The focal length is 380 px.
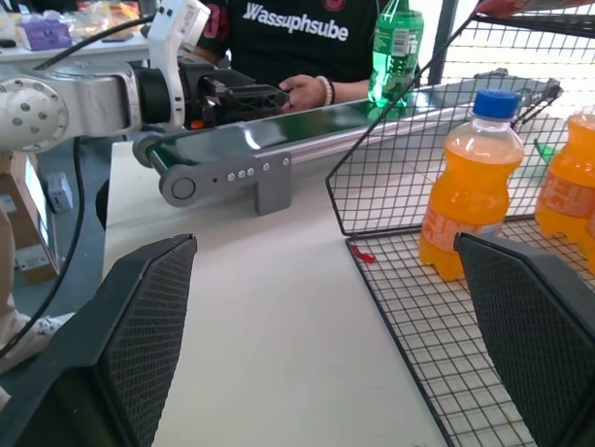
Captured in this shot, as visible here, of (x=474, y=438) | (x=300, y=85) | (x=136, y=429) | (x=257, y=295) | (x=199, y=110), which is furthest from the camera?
(x=300, y=85)

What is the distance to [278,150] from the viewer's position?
1.311ft

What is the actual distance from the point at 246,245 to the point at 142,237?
10.7cm

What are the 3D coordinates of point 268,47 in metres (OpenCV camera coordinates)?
(-0.074, -0.450, 0.973)

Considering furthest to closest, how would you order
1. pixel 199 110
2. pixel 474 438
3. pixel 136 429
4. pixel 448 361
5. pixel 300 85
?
pixel 300 85
pixel 199 110
pixel 448 361
pixel 474 438
pixel 136 429

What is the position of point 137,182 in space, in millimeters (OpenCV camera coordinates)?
(-203, -52, 483)

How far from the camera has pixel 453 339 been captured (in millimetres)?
284

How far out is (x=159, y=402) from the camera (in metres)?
0.074

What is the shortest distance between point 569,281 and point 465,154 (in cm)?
23.6

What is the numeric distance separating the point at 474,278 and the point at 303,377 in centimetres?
19.2

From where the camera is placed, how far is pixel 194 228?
0.399 meters

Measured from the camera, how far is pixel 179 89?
0.340 metres

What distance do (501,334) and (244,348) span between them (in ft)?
0.725

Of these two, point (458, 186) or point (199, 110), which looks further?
point (199, 110)

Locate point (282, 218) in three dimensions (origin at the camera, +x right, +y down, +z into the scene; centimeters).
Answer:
(-1.6, -0.6, 41.7)

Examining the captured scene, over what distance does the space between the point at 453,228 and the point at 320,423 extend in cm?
17.7

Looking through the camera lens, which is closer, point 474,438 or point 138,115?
point 474,438

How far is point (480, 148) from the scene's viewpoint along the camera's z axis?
0.278 metres

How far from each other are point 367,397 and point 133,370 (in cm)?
21.4

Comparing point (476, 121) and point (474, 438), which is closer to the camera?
point (474, 438)

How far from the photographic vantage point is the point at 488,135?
276 mm

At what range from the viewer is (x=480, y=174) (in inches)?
11.08

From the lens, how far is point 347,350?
0.905 ft
